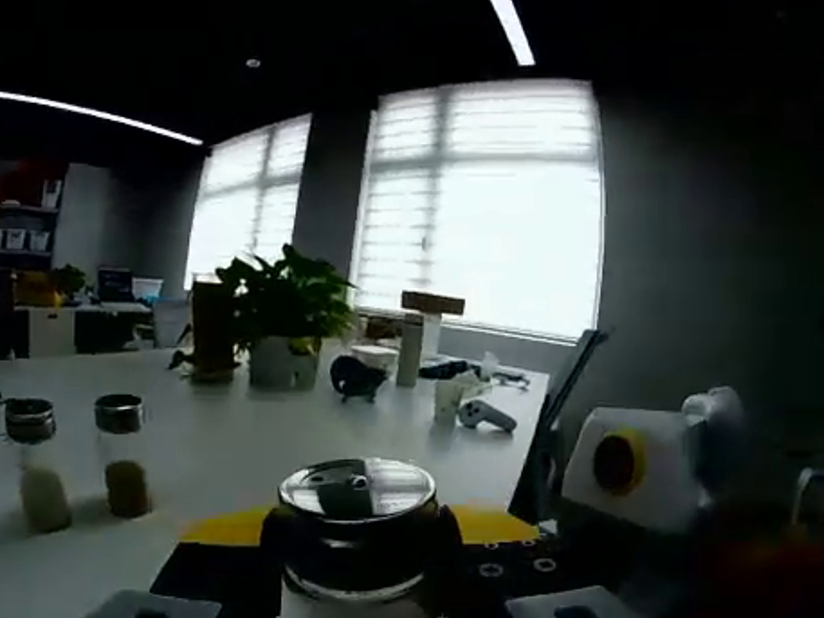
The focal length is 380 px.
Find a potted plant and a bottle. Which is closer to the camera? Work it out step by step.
Potted plant: at (289, 301), depth: about 95.0 cm
Bottle: at (118, 409), depth: about 30.1 cm
Depths: 30.1 < 95.0
Answer: bottle
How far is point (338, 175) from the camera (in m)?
2.764
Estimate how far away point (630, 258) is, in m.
1.678
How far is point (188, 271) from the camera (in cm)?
394.3
